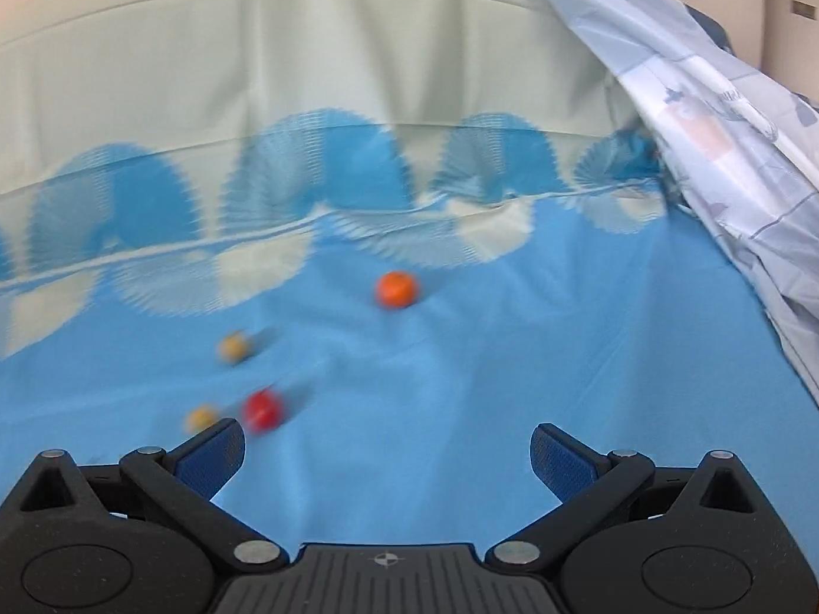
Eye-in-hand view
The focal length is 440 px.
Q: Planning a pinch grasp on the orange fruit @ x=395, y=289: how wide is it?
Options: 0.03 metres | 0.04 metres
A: 0.04 metres
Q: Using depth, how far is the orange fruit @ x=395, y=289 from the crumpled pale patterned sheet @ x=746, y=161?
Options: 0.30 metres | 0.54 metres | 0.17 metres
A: 0.54 metres
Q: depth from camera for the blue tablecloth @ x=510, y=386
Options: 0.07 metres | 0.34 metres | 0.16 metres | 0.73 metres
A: 0.34 metres
